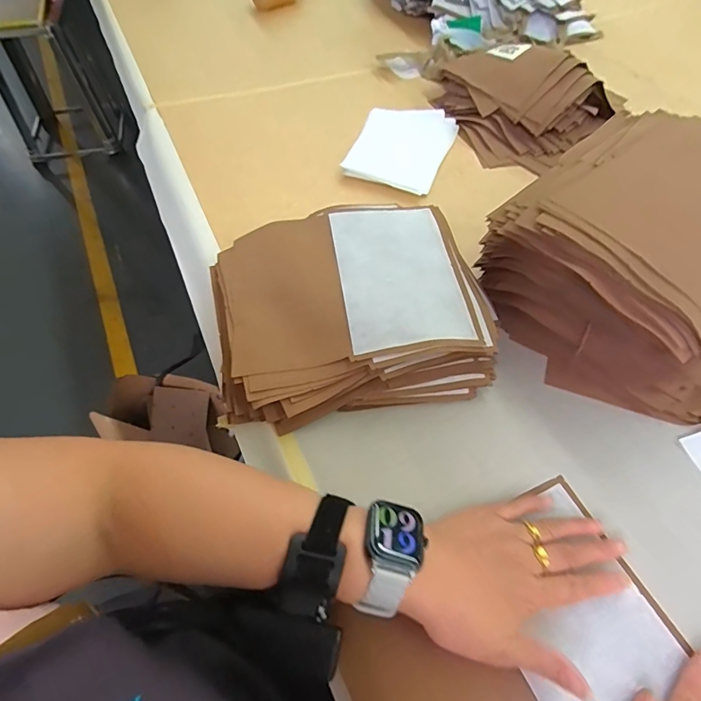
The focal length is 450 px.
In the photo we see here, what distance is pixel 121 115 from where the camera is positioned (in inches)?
74.36

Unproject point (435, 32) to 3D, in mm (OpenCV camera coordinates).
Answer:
(153, -571, 805)

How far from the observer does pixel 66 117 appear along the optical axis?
190.3cm

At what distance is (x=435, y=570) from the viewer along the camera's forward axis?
0.297m

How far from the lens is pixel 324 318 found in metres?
0.401

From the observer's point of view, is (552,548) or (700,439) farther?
(700,439)

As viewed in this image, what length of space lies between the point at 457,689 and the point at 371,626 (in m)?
0.068

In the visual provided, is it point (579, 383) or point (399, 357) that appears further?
point (579, 383)

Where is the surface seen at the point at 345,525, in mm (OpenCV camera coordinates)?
(-3, 113, 291)

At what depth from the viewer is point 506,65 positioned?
65.4 centimetres

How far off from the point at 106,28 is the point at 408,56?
0.644 meters

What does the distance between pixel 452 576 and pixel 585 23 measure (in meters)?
1.003

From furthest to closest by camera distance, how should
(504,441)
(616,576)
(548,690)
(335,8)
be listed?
(335,8) > (504,441) > (616,576) > (548,690)

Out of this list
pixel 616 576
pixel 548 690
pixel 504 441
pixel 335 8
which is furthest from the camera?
pixel 335 8

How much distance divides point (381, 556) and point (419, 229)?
31.1cm

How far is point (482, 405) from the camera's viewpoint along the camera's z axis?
414 mm

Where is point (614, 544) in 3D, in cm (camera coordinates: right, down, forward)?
(20.2, 14.8, 34.3)

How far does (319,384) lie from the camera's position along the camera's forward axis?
385mm

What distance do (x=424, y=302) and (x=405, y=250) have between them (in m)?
0.068

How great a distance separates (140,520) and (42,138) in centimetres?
225.2

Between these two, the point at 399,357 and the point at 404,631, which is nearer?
the point at 404,631

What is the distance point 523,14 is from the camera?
0.808 m

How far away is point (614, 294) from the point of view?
1.142 feet
